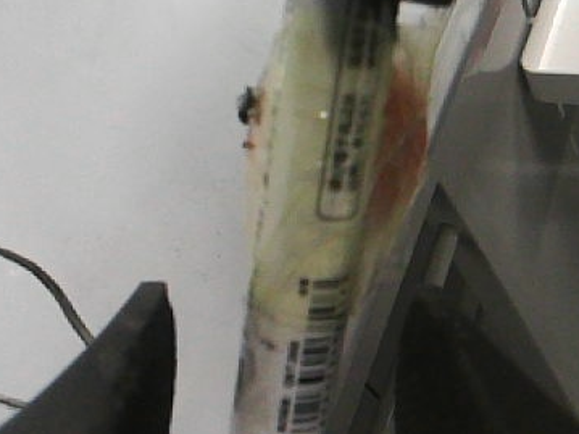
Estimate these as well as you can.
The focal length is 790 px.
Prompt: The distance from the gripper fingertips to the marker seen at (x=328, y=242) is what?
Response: 0.7 inches

